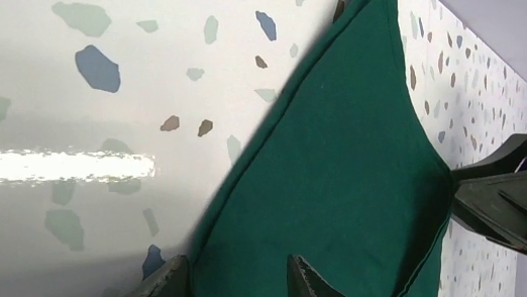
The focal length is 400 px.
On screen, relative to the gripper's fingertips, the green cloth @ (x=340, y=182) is higher.
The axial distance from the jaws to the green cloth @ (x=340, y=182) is 7.7 centimetres.
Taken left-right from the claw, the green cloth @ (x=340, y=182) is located 5.6 centimetres right.
